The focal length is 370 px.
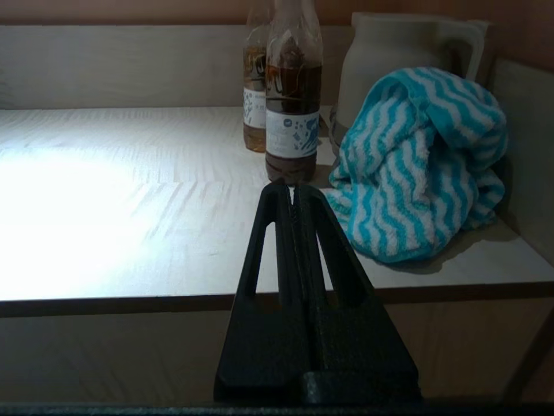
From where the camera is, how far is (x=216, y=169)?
20.14 inches

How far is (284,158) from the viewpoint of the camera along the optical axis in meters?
0.451

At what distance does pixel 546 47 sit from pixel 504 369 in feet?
1.080

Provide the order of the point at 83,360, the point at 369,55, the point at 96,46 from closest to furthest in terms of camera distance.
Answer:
the point at 83,360 → the point at 369,55 → the point at 96,46

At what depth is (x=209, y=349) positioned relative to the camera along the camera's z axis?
340mm

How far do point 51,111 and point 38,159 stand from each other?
240 millimetres

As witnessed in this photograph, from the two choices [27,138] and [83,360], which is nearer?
[83,360]

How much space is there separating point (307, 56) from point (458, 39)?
174 millimetres

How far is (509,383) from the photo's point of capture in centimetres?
40.7

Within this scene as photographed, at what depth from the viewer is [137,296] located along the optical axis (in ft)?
1.003

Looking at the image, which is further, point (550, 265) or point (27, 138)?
point (27, 138)

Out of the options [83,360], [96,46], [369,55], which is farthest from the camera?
[96,46]

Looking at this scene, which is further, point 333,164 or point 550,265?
point 333,164

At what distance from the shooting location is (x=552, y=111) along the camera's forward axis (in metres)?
0.345

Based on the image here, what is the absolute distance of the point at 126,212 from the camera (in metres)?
0.415

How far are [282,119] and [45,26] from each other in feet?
1.718

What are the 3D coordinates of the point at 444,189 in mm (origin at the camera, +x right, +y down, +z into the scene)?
(157, -18, 355)

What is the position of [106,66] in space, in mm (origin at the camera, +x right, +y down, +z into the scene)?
(-323, -268, 690)

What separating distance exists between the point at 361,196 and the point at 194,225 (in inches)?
7.06

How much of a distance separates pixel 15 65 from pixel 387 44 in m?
0.667

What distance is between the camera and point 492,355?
37.8cm

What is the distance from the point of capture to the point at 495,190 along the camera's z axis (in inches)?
14.79

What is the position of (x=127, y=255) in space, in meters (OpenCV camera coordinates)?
(-0.143, 0.045, 0.351)
